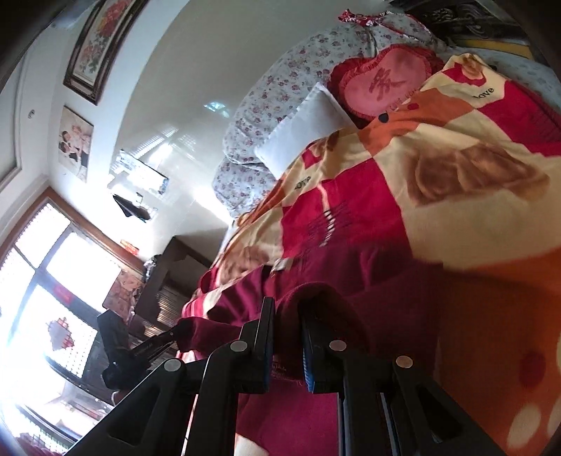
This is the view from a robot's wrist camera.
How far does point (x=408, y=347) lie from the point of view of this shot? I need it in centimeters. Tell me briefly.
In camera coordinates, point (x=408, y=347) has a depth of 14 cm.

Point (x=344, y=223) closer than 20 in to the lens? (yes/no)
yes

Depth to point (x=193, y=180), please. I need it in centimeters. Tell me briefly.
Point (x=193, y=180) is at a depth of 143 cm.

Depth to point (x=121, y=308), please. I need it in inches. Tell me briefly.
From the viewpoint of this photo, point (x=121, y=308) is 67 in away.

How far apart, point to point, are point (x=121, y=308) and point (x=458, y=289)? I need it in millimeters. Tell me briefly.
A string stretched from point (x=121, y=308) to point (x=458, y=289) would measure 2446 mm.

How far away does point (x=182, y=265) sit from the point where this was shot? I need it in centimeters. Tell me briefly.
The camera sees point (x=182, y=265) at a depth of 209 cm.

